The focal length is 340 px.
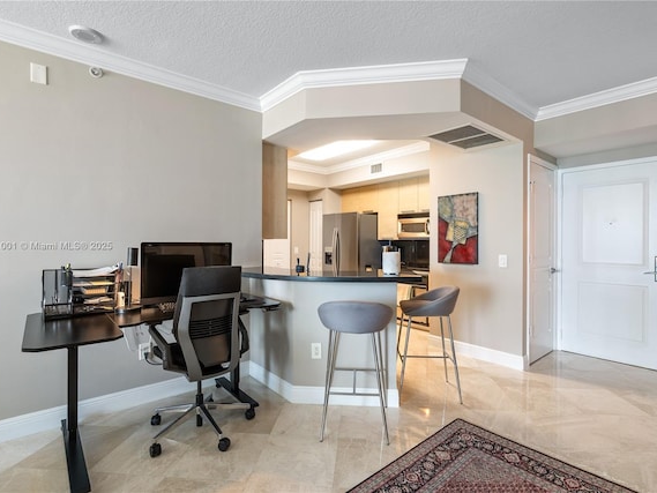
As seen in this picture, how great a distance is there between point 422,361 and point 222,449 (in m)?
2.26

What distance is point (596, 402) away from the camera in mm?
2730

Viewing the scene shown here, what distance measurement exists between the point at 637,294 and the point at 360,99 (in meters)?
3.46

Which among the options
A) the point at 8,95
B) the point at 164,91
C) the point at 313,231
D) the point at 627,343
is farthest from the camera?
the point at 313,231

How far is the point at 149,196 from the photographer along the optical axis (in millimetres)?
2791

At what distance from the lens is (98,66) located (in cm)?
254

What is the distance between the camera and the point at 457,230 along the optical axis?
12.9 ft

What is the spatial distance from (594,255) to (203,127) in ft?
14.0

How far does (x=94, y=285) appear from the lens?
2.33 m

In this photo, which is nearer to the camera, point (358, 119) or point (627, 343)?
point (358, 119)

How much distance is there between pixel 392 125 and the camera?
9.60 feet

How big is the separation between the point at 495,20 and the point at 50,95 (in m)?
2.96

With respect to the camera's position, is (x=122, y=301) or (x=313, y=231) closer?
(x=122, y=301)

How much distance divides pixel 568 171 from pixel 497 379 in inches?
99.1

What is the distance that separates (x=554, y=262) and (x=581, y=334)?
2.79 ft

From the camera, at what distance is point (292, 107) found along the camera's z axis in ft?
9.83

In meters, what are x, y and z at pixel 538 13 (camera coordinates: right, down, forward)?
(1.25, -1.39, 2.03)

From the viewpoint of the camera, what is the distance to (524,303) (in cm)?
347

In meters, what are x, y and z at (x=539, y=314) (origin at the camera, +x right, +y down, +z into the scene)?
(2.32, 0.75, 3.75)

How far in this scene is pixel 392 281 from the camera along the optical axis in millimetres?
2518

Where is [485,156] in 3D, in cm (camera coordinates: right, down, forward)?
(170, -97, 370)

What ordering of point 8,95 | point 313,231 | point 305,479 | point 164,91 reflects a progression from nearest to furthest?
1. point 305,479
2. point 8,95
3. point 164,91
4. point 313,231

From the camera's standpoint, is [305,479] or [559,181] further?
[559,181]
